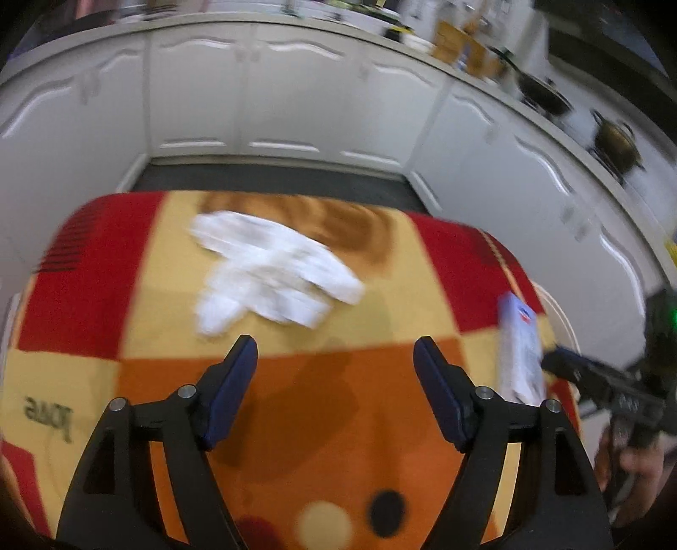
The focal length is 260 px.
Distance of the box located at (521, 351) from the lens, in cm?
18.2 cm
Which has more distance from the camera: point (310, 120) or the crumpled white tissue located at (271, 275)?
point (310, 120)
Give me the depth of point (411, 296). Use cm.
21.4 cm
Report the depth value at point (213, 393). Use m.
0.071 m
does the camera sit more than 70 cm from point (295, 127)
yes
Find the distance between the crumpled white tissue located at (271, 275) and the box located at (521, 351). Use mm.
218 mm
